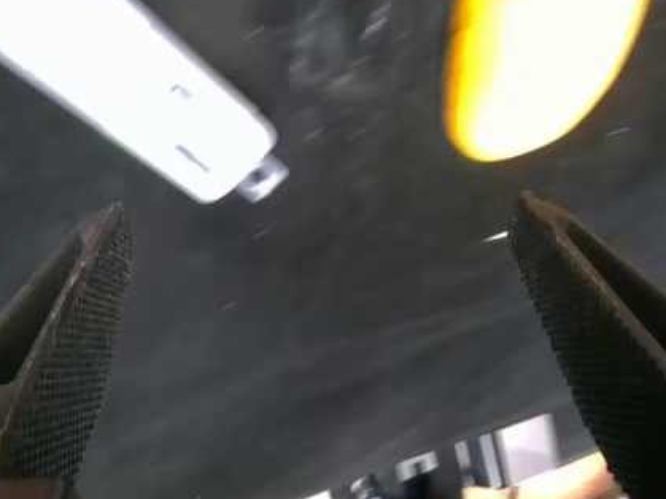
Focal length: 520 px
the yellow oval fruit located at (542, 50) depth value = 7.3 inches.
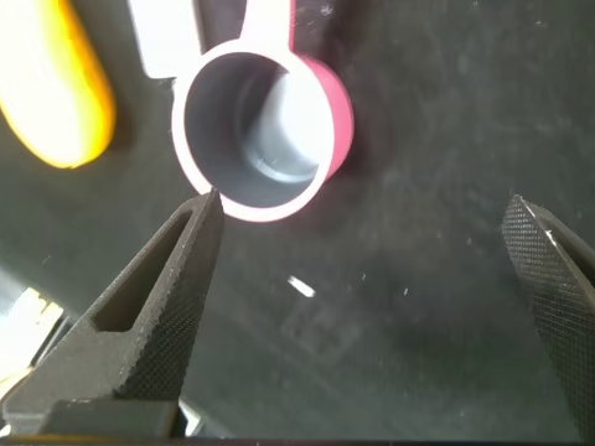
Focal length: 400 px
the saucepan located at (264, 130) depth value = 10.2 inches.
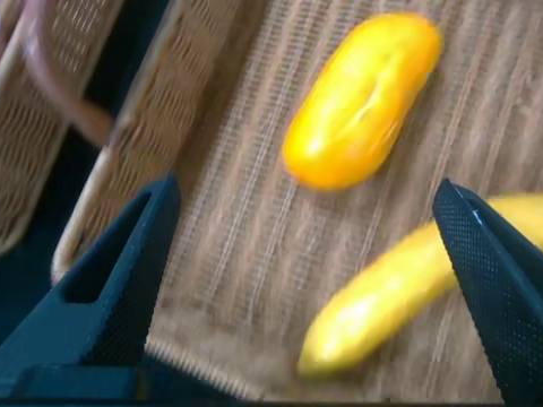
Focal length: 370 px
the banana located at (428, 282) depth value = 7.3 inches.
